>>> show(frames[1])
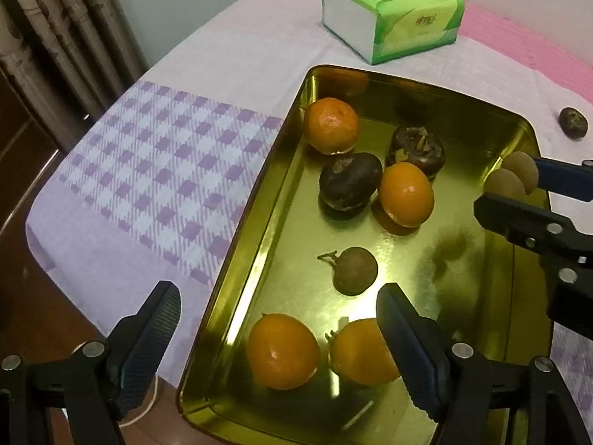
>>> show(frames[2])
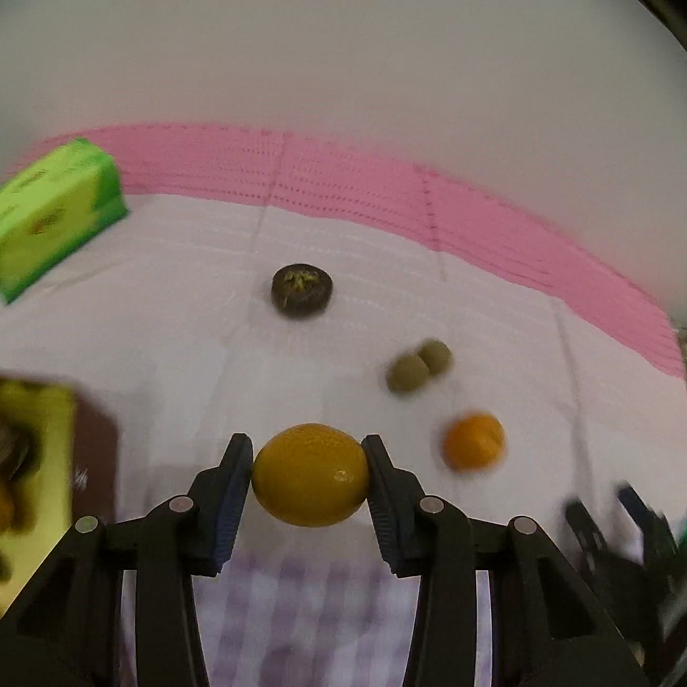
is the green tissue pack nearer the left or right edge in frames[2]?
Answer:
Left.
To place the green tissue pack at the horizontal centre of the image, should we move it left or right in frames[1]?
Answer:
Left.
